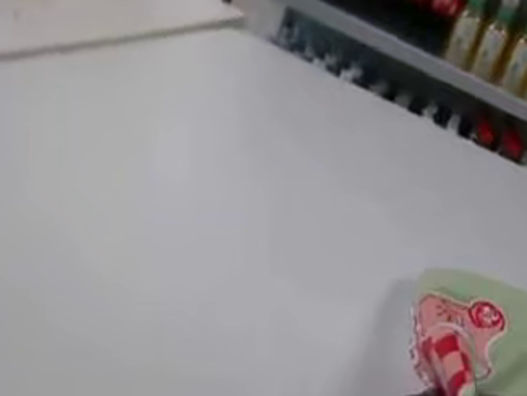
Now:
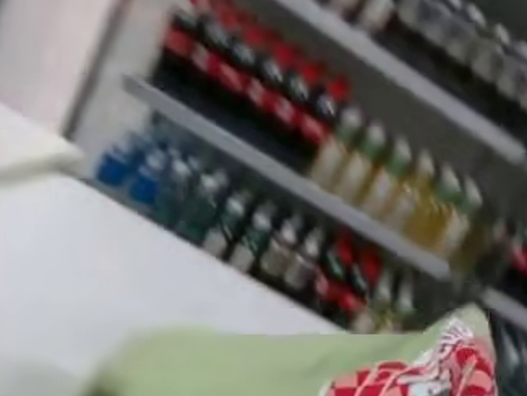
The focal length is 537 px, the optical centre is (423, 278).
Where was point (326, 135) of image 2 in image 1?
[459, 8]
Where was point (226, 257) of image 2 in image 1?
hidden
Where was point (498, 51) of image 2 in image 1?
out of view
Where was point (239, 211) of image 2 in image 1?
hidden
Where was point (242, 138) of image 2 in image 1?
[374, 24]
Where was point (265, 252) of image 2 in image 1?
hidden
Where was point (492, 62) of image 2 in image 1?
out of view
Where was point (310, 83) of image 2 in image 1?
out of view
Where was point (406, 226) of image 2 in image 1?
out of view
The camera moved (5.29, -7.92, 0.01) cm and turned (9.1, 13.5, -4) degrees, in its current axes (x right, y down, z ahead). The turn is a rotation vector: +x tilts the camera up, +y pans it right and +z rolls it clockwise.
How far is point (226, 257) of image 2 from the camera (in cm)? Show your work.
Match in image 1: hidden, so can't triangulate
Estimated depth ≈ 138.7 cm
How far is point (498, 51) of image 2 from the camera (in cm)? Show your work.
Match in image 1: out of view, so can't triangulate
Estimated depth ≈ 131.6 cm
